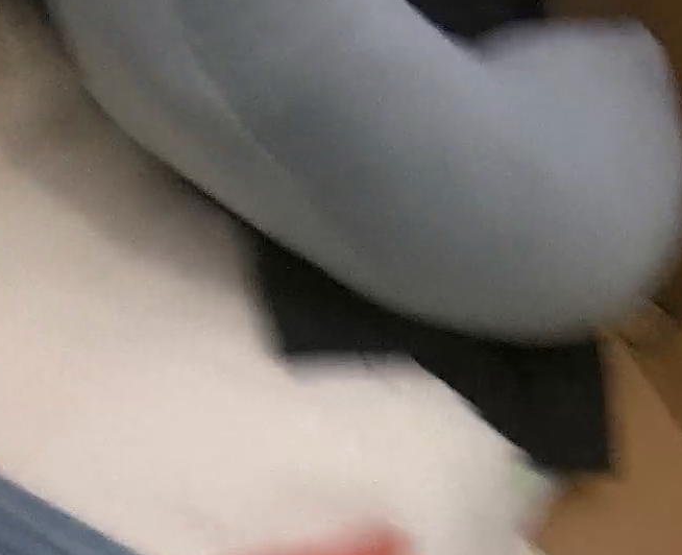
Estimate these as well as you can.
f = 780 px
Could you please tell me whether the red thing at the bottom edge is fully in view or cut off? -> It is cut off by the bottom edge of the photo.
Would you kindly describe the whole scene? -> This is a blurry close-up with a big, smooth, rounded grey shape across the top and a black, straight-edged shape beneath it. A pale off-white area fills much of the left, with a bit of red at the bottom edge and blue-grey in the lower left corner. Brown and tan areas show along the right side.
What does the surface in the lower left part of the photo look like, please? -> A pale, off-white surface
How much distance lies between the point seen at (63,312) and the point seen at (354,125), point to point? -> 3.6 inches
